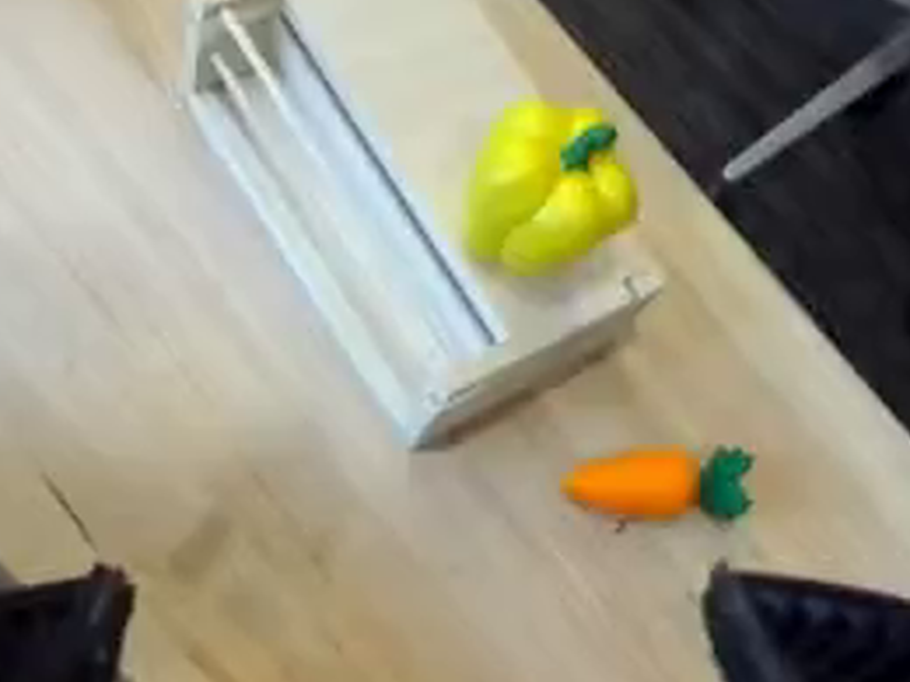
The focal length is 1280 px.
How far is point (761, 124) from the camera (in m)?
1.782
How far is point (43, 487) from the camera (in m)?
0.478
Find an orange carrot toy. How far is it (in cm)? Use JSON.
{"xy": [652, 484], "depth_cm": 51.1}
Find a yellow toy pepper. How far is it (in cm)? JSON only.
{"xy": [551, 187], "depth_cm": 44.0}
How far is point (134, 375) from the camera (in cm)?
49.9
